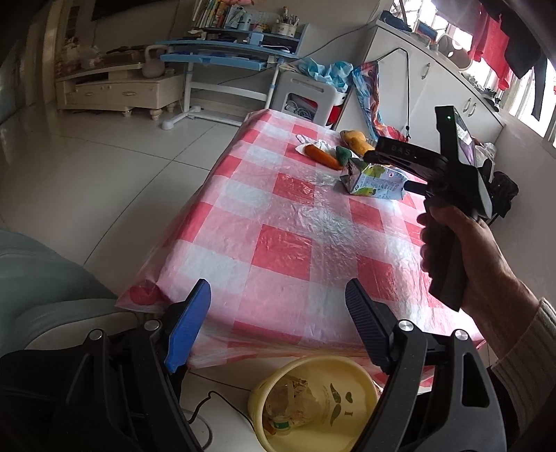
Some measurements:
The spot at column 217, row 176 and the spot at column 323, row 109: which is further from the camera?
the spot at column 323, row 109
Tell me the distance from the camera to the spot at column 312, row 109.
about 1.089 meters
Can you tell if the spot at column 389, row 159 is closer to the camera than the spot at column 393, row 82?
yes
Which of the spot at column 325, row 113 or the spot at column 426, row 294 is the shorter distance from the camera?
the spot at column 426, row 294
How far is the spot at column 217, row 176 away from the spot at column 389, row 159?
about 0.203 meters
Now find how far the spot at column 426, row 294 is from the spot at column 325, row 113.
about 1.104 meters
